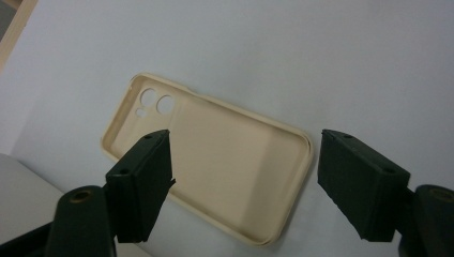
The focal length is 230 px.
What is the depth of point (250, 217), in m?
0.154
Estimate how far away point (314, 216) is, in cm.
14.3
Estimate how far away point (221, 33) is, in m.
0.204
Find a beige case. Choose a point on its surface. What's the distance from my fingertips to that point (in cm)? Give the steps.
Where the fingertips would meet: at (247, 142), depth ≈ 11.2 cm
Beige case: at (241, 155), depth ≈ 16.7 cm
Ahead = object depth - fingertip depth = 16.7 - 11.2 = 5.5 cm
Right of the fingertips ≈ 0.1 cm
Down from the fingertips ≈ 1.3 cm
Distance = √(ahead² + right² + down²) = √(5.5² + 0.1² + 1.3²) = 5.7 cm
